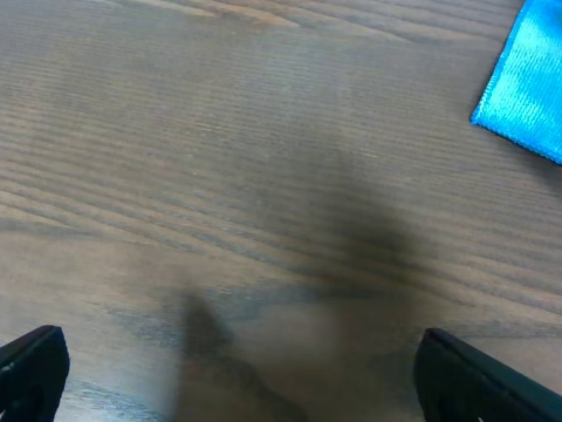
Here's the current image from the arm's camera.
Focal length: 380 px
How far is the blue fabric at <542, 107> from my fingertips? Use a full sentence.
Right now, the blue fabric at <542, 107> is 9.6in from the gripper tips.

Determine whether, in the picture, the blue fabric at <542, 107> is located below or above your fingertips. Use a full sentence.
The blue fabric at <542, 107> appears above the fingertips in the picture.

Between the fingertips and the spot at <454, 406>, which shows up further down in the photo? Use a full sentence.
In the photo, the spot at <454, 406> appears further down.

